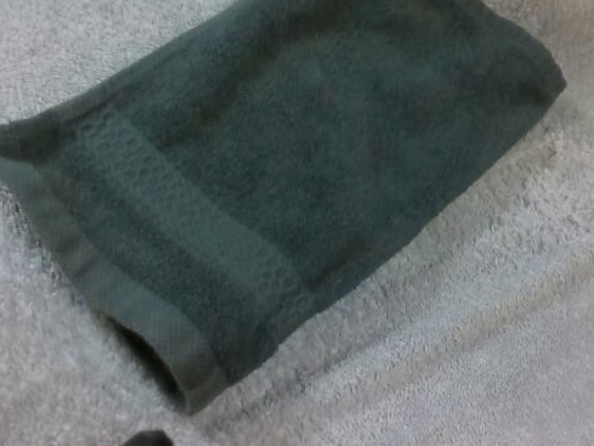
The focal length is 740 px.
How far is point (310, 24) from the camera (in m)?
0.38
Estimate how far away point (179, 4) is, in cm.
36.3
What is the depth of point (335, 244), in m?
0.35
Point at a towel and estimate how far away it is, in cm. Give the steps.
Location: (228, 184)
Edges: (203, 23), (382, 262)
Span in the image = √((382 − 203)² + (262 − 23)²) = 299 px
Physical span ≈ 14.3 cm
Depth = focal length × physical span / span in the image = 740 × 14.3 / 299 = 35.4 cm
